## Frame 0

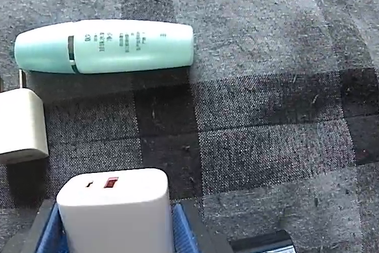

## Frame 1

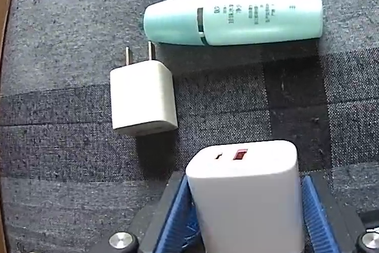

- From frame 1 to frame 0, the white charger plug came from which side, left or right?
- Right
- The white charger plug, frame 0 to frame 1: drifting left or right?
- Right
